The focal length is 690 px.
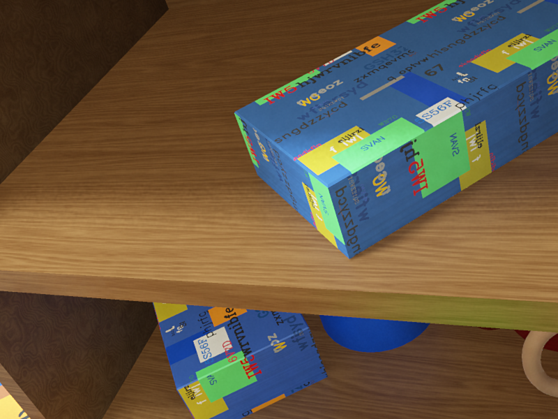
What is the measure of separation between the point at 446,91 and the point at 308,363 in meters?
0.24

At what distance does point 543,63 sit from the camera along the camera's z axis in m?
0.29

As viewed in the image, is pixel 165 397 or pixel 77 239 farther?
pixel 165 397

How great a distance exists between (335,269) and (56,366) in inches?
10.69

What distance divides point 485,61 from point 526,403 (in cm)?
23.4

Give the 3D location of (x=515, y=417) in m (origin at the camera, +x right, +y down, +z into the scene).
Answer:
(0.145, 0.128, 0.426)

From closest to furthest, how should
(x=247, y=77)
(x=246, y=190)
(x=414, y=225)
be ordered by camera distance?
(x=414, y=225), (x=246, y=190), (x=247, y=77)

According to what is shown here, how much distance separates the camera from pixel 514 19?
326 mm

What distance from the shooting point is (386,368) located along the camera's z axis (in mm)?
482

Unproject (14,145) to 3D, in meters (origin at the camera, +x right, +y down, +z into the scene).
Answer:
(-0.168, -0.041, 0.443)

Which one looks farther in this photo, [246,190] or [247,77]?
[247,77]

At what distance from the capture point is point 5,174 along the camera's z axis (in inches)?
17.16

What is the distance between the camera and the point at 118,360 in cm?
53.8

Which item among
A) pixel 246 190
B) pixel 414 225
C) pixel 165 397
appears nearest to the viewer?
pixel 414 225

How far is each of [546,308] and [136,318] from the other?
378 millimetres

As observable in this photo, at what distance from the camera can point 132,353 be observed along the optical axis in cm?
55.2

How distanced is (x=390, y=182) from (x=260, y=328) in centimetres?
21.8

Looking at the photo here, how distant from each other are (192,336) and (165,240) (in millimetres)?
163

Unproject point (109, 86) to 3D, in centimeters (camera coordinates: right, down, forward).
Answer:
(-12.2, -8.8, 50.2)

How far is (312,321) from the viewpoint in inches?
21.11

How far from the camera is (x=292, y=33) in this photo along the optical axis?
19.02 inches

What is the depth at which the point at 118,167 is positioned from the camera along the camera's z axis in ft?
1.33
